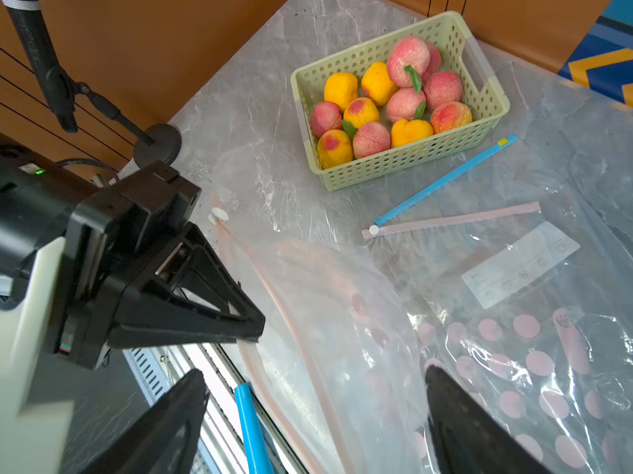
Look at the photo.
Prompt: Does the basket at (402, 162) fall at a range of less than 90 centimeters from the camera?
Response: Yes.

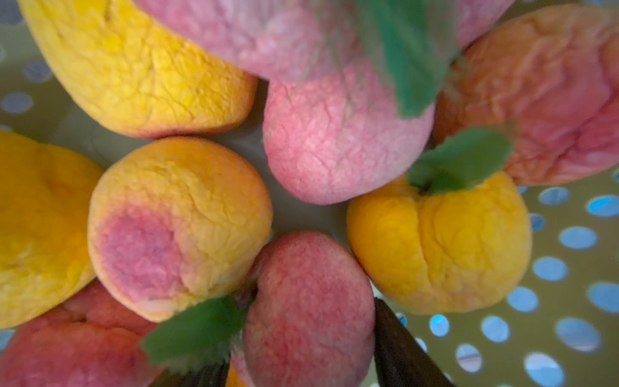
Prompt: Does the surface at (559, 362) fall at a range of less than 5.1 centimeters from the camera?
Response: No.

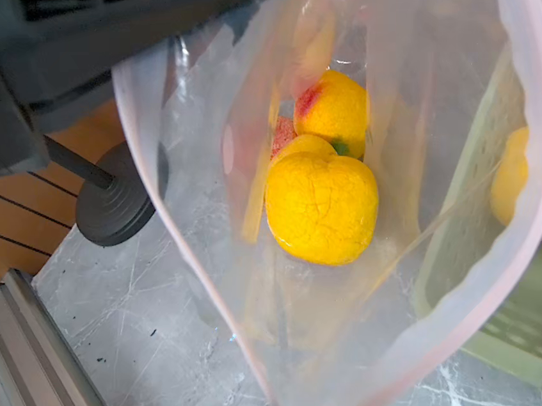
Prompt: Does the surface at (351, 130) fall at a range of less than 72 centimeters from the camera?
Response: Yes.

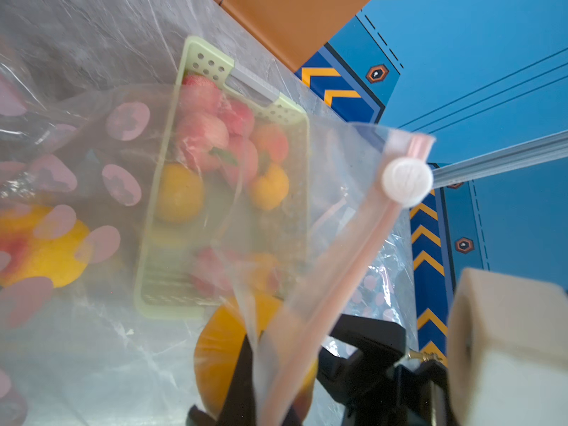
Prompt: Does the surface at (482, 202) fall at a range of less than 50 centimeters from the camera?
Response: No.

